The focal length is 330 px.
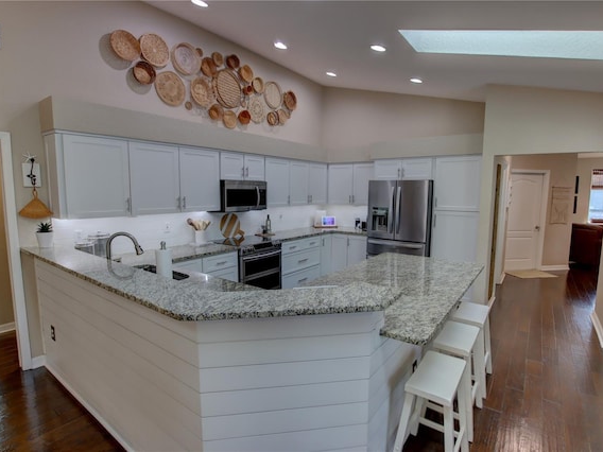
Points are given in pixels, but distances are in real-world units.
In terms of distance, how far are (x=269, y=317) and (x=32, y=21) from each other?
138 inches

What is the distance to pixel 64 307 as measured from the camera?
8.80ft

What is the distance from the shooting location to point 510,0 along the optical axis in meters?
1.80

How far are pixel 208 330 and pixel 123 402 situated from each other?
1199mm

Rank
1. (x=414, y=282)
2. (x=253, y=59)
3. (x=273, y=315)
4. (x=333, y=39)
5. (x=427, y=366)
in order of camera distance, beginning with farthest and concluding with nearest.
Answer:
(x=253, y=59) > (x=333, y=39) > (x=414, y=282) > (x=427, y=366) > (x=273, y=315)

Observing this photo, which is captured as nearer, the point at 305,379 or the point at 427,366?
the point at 305,379

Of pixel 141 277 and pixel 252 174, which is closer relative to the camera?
pixel 141 277

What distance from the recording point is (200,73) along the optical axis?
13.9 feet

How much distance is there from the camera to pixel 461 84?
3975 mm

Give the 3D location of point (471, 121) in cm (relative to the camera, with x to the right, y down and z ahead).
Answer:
(265, -163, 500)

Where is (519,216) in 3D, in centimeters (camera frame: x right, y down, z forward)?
(460, -19, 675)

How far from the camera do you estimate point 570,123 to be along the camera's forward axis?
346cm

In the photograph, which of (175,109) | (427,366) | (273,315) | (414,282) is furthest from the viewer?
(175,109)

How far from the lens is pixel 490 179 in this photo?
412 centimetres

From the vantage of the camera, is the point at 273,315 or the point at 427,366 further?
the point at 427,366

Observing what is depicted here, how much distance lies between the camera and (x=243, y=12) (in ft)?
10.6

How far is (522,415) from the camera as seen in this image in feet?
7.96

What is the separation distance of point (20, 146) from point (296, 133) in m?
3.88

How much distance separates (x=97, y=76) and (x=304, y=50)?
228 centimetres

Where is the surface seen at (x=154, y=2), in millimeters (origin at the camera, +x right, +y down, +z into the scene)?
(-1592, -2427, 3589)

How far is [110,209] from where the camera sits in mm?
3205

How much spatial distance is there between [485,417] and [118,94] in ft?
14.8

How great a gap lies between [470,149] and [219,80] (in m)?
3.54
